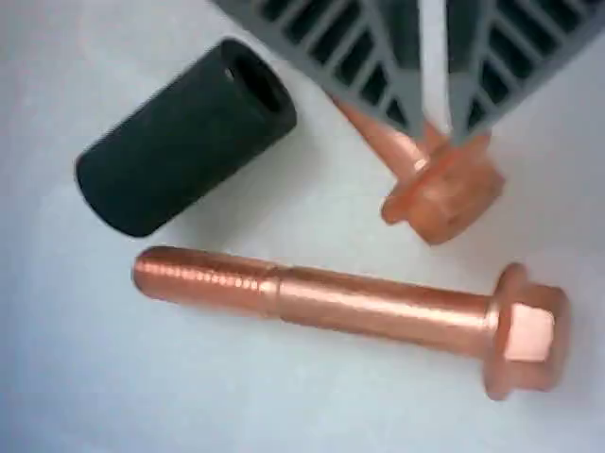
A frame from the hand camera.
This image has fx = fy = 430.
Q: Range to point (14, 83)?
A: About 132 mm
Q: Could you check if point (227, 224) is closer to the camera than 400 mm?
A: Yes
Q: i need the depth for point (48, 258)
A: About 133 mm
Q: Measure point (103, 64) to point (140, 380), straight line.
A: About 102 mm
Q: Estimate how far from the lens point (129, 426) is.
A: About 138 mm
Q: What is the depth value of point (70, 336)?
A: About 134 mm
